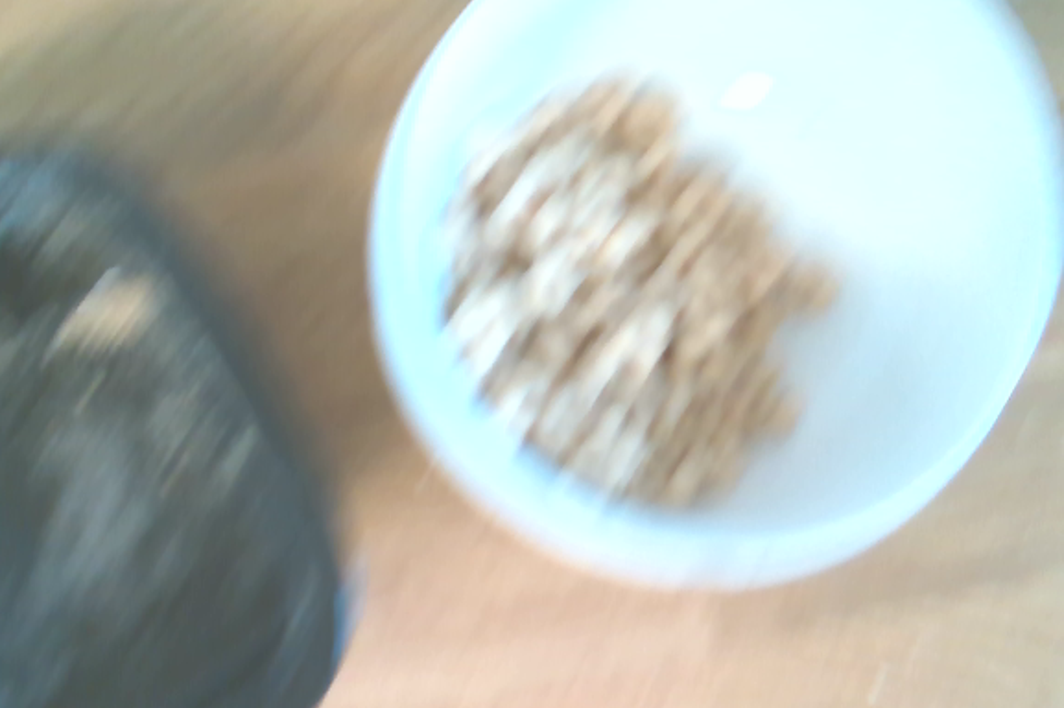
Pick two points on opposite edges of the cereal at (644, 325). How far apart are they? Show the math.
Real size ≈ 10.0 cm
Edges: (489, 152), (751, 444)
Size in pixels = √((751 − 489)² + (444 − 152)²) = 392 px
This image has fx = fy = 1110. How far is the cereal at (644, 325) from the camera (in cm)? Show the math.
Depth = focal length × real size / size in pixels = 1110 × 10.0 / 392 = 28.3 cm
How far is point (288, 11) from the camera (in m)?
0.309
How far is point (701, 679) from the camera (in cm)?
27.7
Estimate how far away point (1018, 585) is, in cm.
27.7
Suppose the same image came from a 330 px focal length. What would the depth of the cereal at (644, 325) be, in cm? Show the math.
Depth = focal length × real size / size in pixels = 330 × 10.0 / 392 = 8.4 cm
